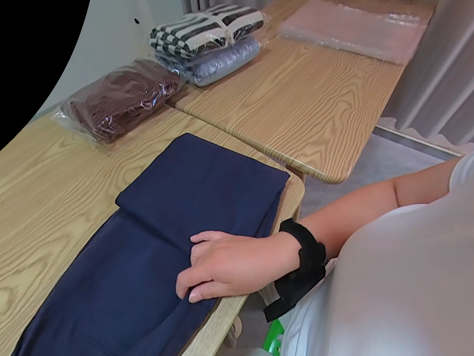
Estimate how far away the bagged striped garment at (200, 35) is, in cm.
57.7
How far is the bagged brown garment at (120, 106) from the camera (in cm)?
51.5
